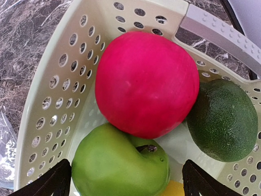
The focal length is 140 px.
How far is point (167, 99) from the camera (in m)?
0.074
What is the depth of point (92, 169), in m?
0.075
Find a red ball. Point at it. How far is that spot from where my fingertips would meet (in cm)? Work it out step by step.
Where the fingertips would meet: at (127, 169), depth ≈ 9.4 cm
Red ball: at (144, 83), depth ≈ 7.4 cm
Ahead = object depth - fingertip depth = 7.4 - 9.4 = -2.0 cm
Right of the fingertips ≈ 0.9 cm
Down from the fingertips ≈ -6.0 cm
Straight-line distance = sqrt(ahead^2 + right^2 + down^2) = sqrt((-2.0)^2 + 0.9^2 + (-6.0)^2) = 6.4 cm
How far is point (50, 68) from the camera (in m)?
0.072
